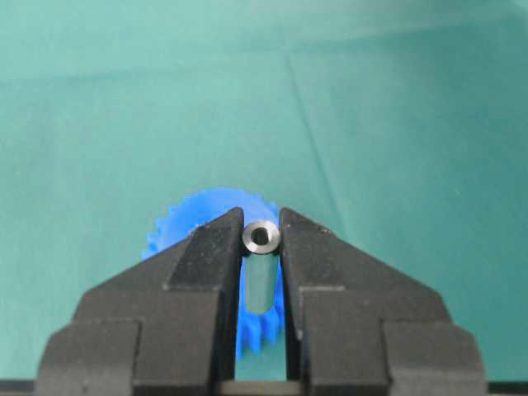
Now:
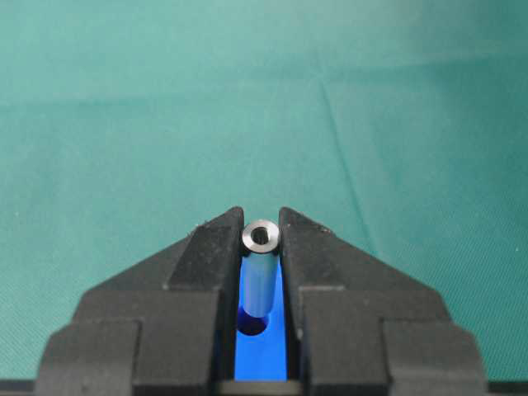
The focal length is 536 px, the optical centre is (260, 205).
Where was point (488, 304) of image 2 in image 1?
[430, 236]
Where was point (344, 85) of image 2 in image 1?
[307, 58]
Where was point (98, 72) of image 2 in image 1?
[86, 52]
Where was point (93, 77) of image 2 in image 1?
[82, 56]
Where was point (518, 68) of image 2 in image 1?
[462, 40]
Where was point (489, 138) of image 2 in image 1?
[435, 99]
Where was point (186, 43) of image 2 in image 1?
[165, 25]
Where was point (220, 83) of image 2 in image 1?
[196, 59]
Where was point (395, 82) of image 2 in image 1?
[353, 55]
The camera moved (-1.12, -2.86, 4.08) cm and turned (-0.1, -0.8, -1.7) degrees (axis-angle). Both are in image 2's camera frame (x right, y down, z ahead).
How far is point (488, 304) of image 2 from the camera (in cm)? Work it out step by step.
In image 1: (430, 236)
Lens distortion: small
Corrected for the turn = (430, 236) rotated by (0.1, 0.8, 1.7) degrees = (437, 240)
Disparity in y = 240 - 304 = -64 px
Pixels from centre = 240 - 205 = 35 px
Depth = (focal length * move down - pixels from centre * move ahead) / disparity = (536 * (-2.86) - 35 * 4.08) / (-64) = (-1532.96 - 142.8) / (-64) = -1675.76 / (-64) = 26.2 cm
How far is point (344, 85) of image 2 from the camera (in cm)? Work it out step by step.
In image 1: (307, 58)
Lens distortion: small
Corrected for the turn = (307, 58) rotated by (0.1, 0.8, 1.7) degrees = (319, 58)
Disparity in y = 58 - 85 = -27 px
Pixels from centre = 58 - 205 = -147 px
Depth = (focal length * move down - pixels from centre * move ahead) / disparity = (536 * (-2.86) - (-147) * 4.08) / (-27) = (-1532.96 - (-599.76)) / (-27) = -933.2 / (-27) = 34.6 cm
